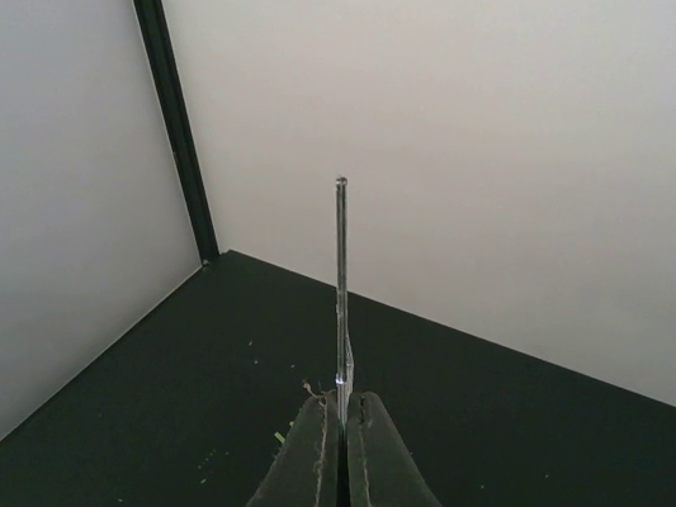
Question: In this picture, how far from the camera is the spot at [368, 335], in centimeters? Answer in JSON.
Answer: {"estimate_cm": 80.4}

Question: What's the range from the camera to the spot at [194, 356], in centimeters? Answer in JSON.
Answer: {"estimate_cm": 78.3}

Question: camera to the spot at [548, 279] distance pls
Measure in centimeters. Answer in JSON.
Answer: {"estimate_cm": 67.4}

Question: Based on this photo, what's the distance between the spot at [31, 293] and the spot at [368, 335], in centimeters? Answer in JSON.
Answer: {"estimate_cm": 50.9}

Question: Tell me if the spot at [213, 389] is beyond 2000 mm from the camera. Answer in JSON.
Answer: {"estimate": false}

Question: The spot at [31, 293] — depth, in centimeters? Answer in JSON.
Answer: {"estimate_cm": 70.6}

